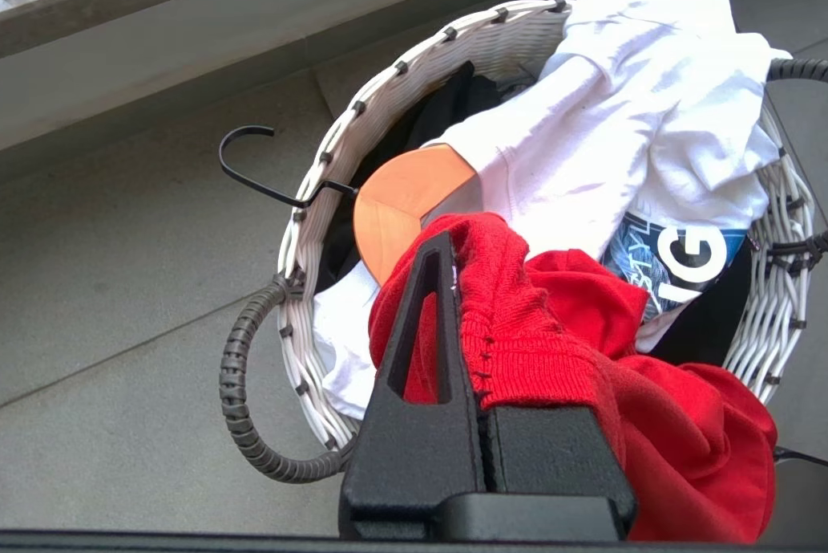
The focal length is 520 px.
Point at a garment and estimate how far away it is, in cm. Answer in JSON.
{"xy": [618, 156], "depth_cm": 34.4}
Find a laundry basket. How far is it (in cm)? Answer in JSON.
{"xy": [507, 36], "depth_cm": 37.3}
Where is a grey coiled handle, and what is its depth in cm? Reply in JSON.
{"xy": [287, 469], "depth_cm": 29.1}
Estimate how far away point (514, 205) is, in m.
0.38
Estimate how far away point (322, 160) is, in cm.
34.0
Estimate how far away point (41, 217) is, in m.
0.62
